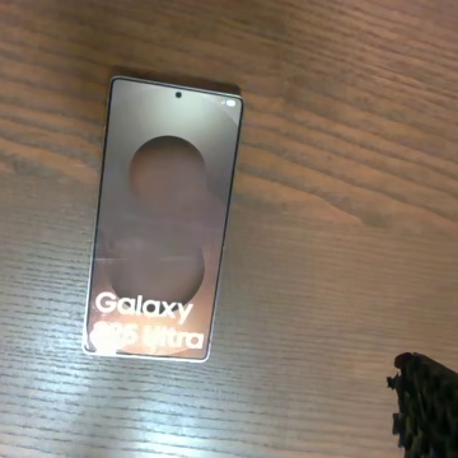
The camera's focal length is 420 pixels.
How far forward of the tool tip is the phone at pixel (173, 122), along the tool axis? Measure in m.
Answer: 0.165m
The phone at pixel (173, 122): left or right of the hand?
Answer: left
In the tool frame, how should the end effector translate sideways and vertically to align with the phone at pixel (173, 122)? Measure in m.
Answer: left by 0.017m; up by 0.024m
